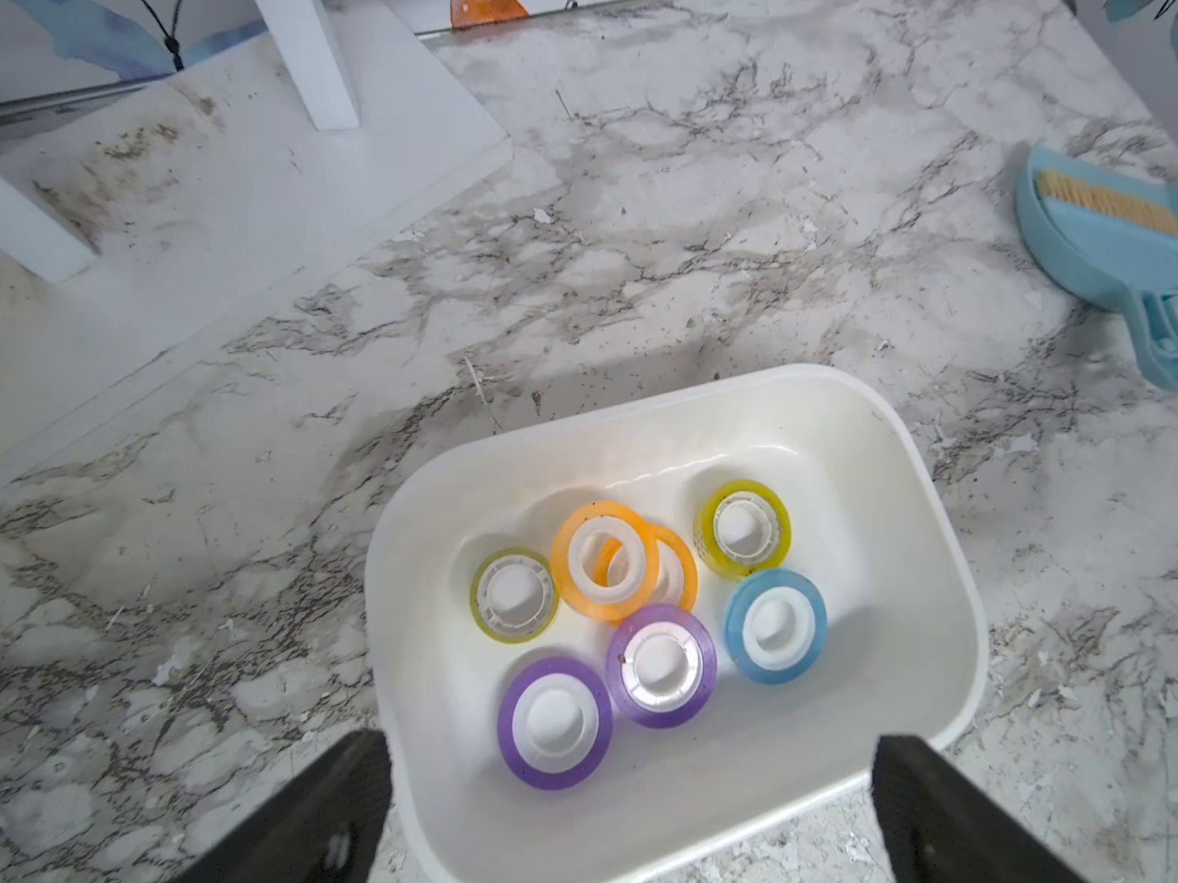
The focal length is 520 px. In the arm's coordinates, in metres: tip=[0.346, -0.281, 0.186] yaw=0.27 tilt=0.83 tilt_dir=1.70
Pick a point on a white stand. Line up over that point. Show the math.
White stand: pixel (295, 42)
Going straight down, the gripper lands at: (579, 703)
Error right in the picture ≈ -0.152 m
Error up in the picture ≈ 0.286 m
Picture right, in the arm's axes = (cos(yaw), sin(yaw)) = (cos(0.27), sin(0.27)) = (0.964, 0.267)
Picture up, in the arm's axes = (-sin(yaw), cos(yaw)) = (-0.267, 0.964)
Move = error right × picture right + error up × picture up = -0.152 × (0.964, 0.267) + 0.286 × (-0.267, 0.964) = (-0.223, 0.235) m
New position = tip + move = (0.346, -0.281) + (-0.223, 0.235) = (0.123, -0.046) m
Length of the move = √((-0.223)² + 0.235²) = 0.324 m
Already lined up (within 0.02 m)? 0.324 ≥ 0.02, so no
